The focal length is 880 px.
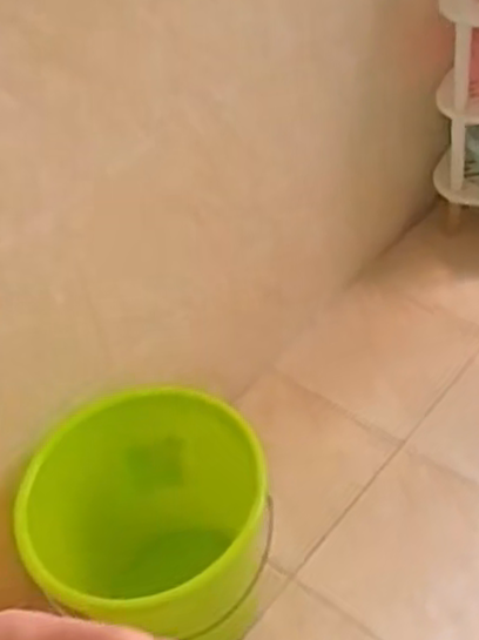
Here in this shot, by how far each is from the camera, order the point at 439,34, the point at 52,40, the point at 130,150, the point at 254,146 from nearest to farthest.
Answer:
1. the point at 52,40
2. the point at 130,150
3. the point at 254,146
4. the point at 439,34

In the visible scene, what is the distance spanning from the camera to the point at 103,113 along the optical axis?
109.7 cm

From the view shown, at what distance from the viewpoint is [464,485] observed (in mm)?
1434

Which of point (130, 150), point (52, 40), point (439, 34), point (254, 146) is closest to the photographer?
point (52, 40)

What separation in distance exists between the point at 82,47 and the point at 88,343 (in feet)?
1.372

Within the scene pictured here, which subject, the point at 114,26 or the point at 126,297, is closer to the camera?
the point at 114,26

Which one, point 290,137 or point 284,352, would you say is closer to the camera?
point 290,137

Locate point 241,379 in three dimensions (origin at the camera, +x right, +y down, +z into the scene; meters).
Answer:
(0.004, 0.101, 1.501)

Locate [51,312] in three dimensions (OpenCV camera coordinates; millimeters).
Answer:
(-246, -10, 1191)

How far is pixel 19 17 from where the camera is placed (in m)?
0.945

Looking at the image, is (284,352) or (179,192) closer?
(179,192)

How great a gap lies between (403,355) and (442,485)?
302mm

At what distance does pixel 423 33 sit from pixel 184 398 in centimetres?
79.1

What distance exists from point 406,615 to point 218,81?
2.657ft

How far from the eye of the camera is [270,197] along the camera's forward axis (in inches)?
53.22

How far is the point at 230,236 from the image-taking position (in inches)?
53.45

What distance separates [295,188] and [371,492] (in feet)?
1.686

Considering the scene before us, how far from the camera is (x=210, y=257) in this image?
1.342 metres

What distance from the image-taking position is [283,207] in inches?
55.06

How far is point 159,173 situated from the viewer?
48.30 inches

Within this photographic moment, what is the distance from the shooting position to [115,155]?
3.786ft

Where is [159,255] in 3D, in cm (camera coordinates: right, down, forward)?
(-11.4, -9.3, 128.4)

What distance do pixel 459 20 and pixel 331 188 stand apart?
14.53 inches
